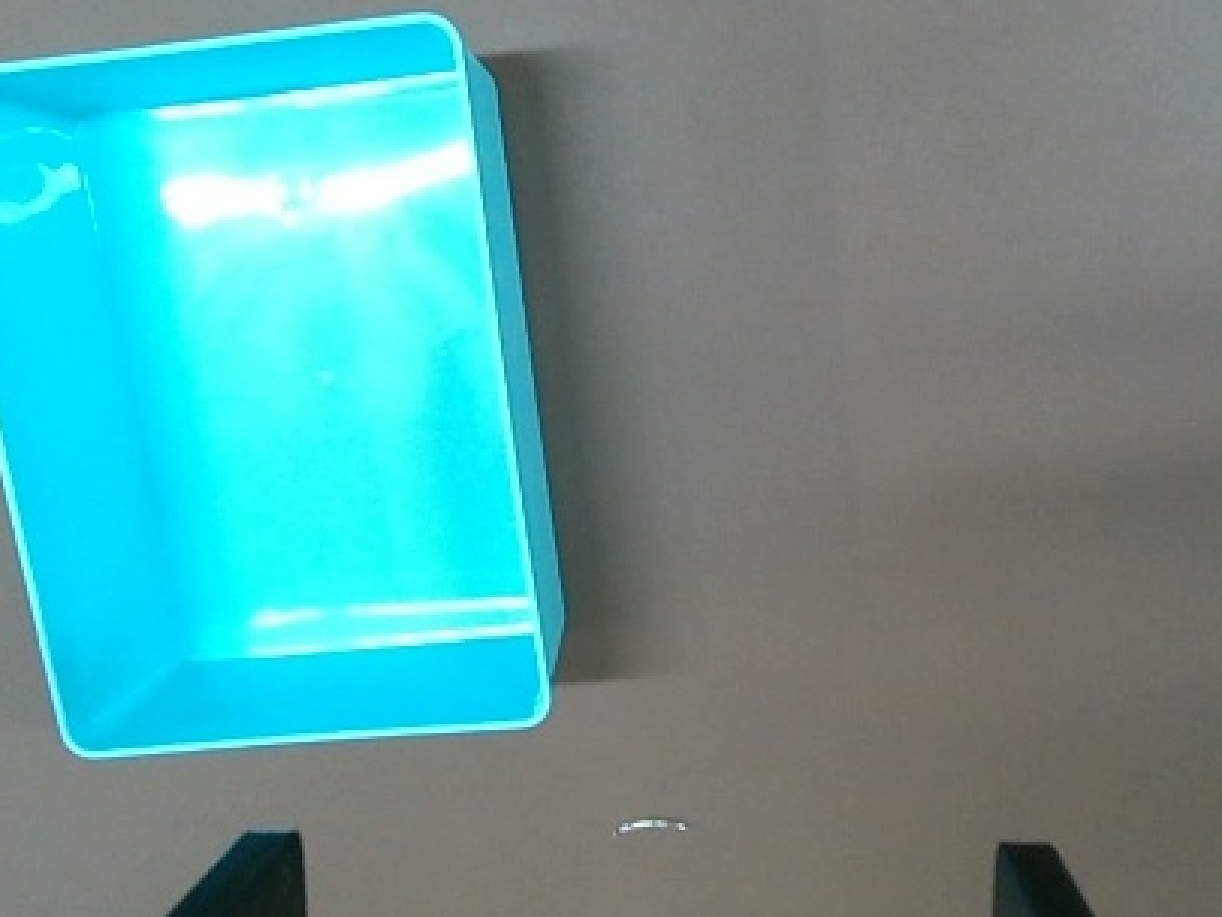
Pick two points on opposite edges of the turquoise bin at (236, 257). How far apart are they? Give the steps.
Actual size ≈ 32.3 cm
Edge pixels: (200, 43), (291, 740)
Size in the image = √((291 − 200)² + (740 − 43)²) = 703 px
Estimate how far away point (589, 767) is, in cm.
66.3
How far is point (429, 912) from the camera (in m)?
0.686
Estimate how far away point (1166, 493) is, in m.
0.619
